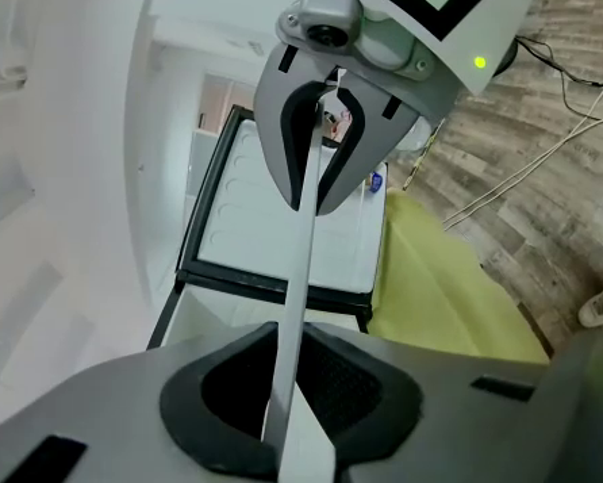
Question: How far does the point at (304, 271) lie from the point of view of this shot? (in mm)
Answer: 108

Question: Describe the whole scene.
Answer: Grey gripper jaws with black pads appear at the top and bottom, and a long white strip runs between them. Behind them is an open white container with dark edges beside a yellow-green surface. The room has pale walls on the left and a wood-look floor with cables on the right.

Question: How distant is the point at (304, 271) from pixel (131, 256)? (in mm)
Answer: 2517

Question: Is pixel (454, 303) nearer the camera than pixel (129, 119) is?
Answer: Yep.

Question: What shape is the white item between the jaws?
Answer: It is a long, narrow strip.

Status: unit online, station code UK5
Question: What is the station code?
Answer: It's UK5.

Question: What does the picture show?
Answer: Robot gripper jaws are seen up close, with a long white strip between them and an open, dark-edged white container in a room behind.

